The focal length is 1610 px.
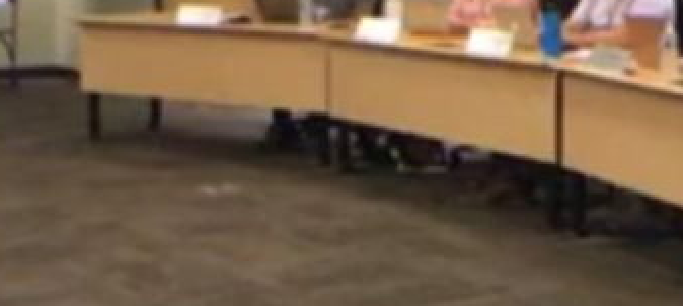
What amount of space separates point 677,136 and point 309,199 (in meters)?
2.05

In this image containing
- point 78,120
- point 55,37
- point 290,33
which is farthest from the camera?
point 55,37

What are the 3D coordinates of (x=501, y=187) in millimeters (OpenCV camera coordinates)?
(671, 144, 6762)

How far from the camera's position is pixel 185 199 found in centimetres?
686

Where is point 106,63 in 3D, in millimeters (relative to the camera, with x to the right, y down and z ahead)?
(-1264, -480, 8648)

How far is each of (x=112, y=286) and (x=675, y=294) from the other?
181cm

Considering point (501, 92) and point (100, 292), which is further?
point (501, 92)

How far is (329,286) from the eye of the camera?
5.24 m

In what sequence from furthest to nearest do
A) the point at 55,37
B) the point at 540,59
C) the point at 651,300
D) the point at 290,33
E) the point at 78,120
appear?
the point at 55,37 → the point at 78,120 → the point at 290,33 → the point at 540,59 → the point at 651,300

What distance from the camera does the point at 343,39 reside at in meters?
7.36

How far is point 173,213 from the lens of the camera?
6.54m

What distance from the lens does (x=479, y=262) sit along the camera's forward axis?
5.61m

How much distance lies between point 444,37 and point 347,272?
1936mm

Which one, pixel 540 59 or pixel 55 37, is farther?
pixel 55 37

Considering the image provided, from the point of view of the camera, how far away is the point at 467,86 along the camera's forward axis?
6500 mm

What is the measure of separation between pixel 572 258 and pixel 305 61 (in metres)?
2.35

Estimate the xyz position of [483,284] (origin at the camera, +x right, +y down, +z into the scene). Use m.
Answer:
(0.46, 0.43, 5.27)

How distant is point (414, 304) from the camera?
500cm

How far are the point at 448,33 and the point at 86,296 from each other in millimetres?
2656

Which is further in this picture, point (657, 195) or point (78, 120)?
point (78, 120)

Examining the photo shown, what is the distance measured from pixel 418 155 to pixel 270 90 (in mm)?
801

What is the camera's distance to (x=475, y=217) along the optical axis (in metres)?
6.40

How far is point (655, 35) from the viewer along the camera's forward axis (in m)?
5.81
